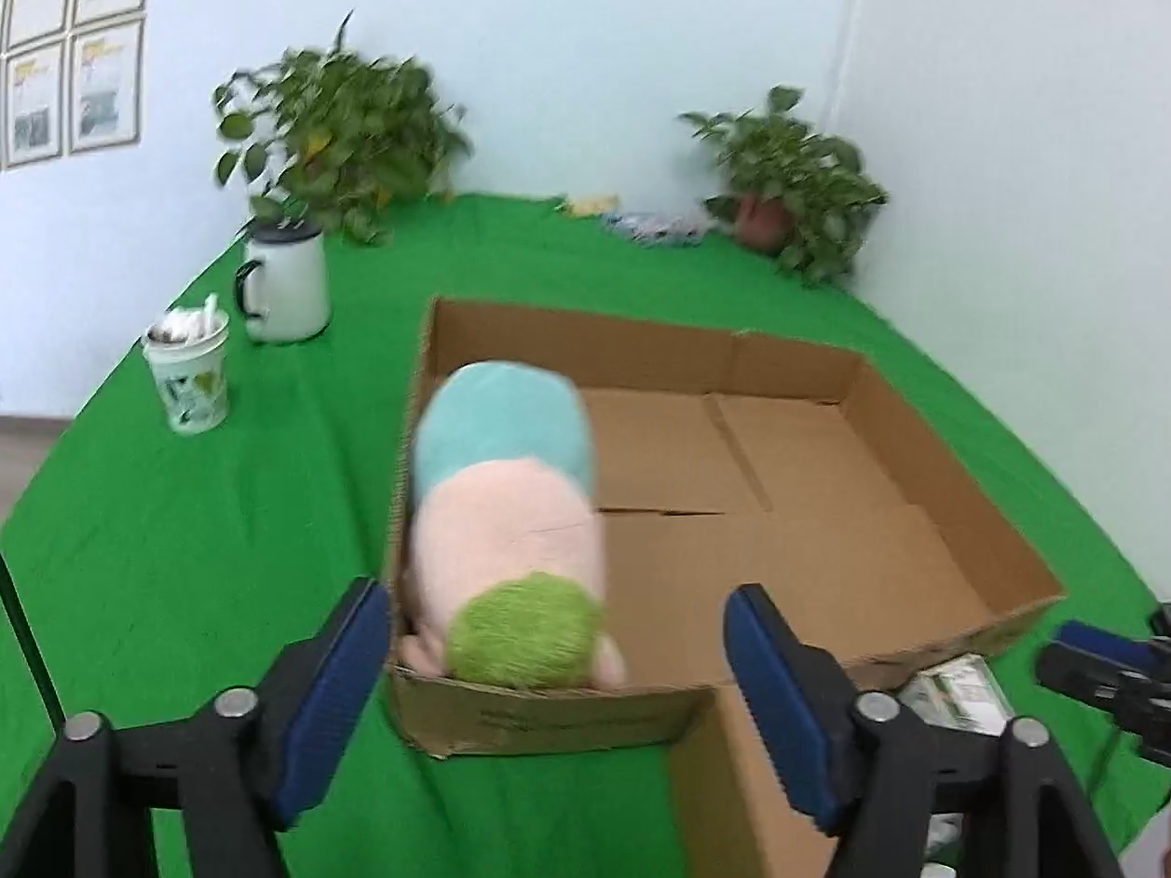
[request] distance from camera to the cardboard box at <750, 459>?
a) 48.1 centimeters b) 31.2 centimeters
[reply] a)
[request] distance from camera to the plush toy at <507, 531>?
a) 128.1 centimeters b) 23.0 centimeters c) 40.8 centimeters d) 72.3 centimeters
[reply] b)
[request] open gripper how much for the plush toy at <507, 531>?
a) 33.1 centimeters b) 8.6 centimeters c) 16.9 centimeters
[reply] b)
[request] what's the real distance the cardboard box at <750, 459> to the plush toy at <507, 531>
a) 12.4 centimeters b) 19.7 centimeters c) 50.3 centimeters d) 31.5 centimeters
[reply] d)
